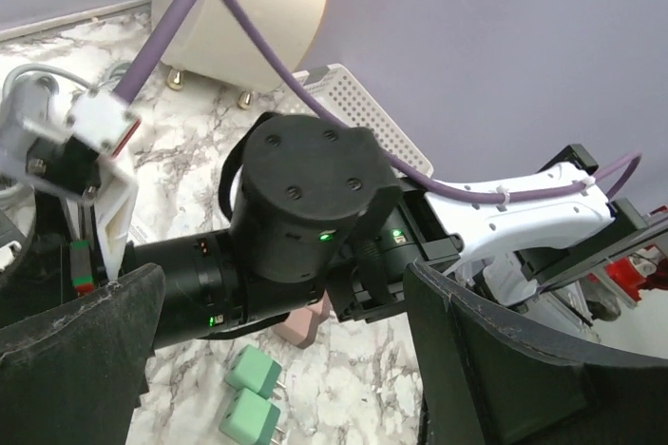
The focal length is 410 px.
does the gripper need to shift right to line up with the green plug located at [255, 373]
No.
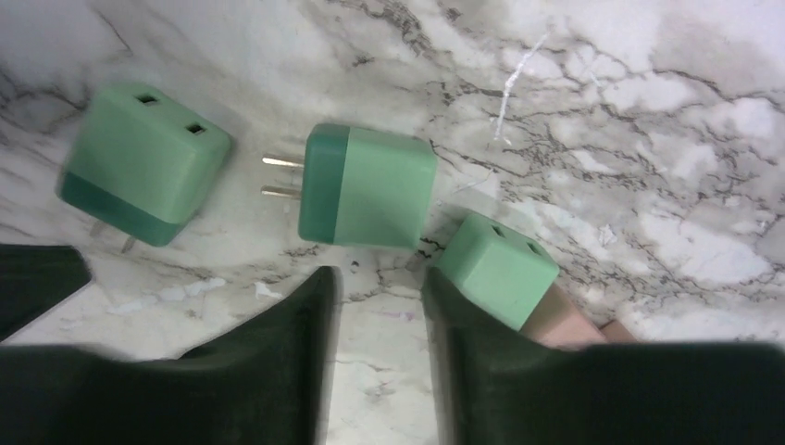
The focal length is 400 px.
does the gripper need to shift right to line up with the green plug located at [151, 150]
No.
